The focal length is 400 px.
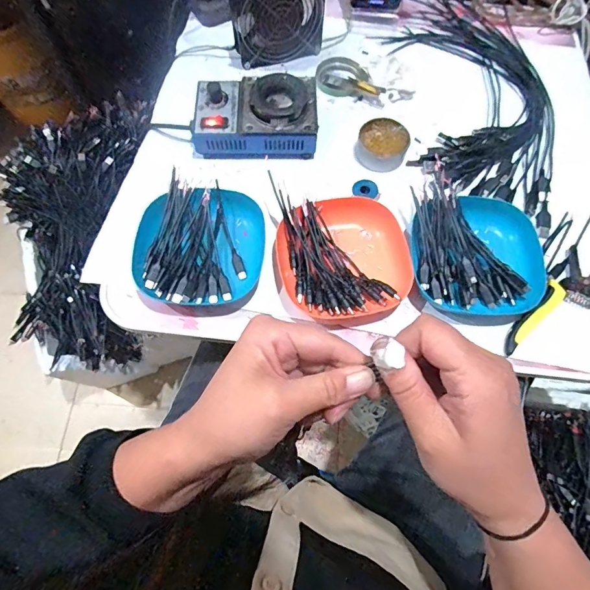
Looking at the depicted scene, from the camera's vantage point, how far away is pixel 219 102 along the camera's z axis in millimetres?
494

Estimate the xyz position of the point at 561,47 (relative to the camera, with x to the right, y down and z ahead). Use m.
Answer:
(0.389, -0.362, 0.588)

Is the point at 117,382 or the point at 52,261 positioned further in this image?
the point at 117,382

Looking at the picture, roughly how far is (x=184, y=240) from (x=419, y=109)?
358mm

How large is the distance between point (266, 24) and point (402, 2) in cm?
22.6

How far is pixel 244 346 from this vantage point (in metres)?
0.236

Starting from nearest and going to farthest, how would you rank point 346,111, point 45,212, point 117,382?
point 346,111, point 45,212, point 117,382

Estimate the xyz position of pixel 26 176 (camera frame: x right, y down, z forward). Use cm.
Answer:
(-50.3, -22.3, 75.2)

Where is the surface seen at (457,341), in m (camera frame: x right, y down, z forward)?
(0.087, 0.025, 0.215)

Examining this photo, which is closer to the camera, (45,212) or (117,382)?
(45,212)

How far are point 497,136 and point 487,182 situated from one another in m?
0.072

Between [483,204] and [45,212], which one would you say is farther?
[45,212]

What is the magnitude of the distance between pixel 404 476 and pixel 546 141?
448mm

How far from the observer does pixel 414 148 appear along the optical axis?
519 millimetres

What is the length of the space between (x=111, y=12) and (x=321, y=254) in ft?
1.921

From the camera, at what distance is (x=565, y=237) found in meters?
0.467

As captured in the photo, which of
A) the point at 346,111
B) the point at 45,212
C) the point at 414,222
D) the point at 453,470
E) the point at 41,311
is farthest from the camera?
the point at 45,212

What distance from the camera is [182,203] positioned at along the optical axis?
1.482 feet

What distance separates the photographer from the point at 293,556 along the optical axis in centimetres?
26.2

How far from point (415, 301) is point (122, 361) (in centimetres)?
65.3

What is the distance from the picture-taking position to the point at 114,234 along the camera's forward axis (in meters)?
0.459

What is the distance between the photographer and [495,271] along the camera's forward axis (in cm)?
43.8

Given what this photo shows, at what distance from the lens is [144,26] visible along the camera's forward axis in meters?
0.690
